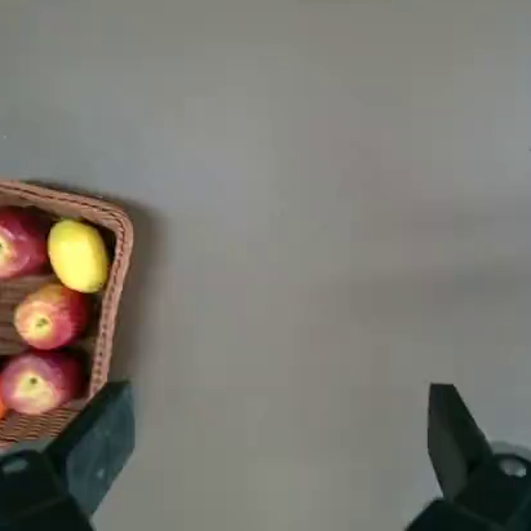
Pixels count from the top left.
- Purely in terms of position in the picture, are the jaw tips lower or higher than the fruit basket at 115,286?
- In the picture, the jaw tips appear lower than the fruit basket at 115,286.
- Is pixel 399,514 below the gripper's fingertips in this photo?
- Yes.
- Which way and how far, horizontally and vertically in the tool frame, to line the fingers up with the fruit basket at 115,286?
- It's 20.9 cm left and 6.1 cm down in the gripper's frame.
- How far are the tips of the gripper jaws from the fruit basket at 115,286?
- About 43.5 cm from the fruit basket at 115,286.
